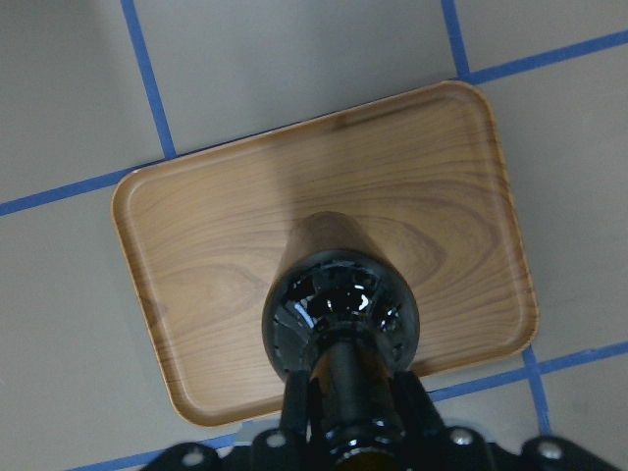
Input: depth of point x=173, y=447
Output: Somewhere near 10.8 cm.
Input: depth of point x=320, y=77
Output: Somewhere near 36.2 cm.
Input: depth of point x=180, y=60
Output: Somewhere near 36.6 cm.
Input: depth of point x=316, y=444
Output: Somewhere near 11.8 cm.
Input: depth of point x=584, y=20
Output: Somewhere near 34.9 cm.
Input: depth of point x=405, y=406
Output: Somewhere near 13.8 cm.
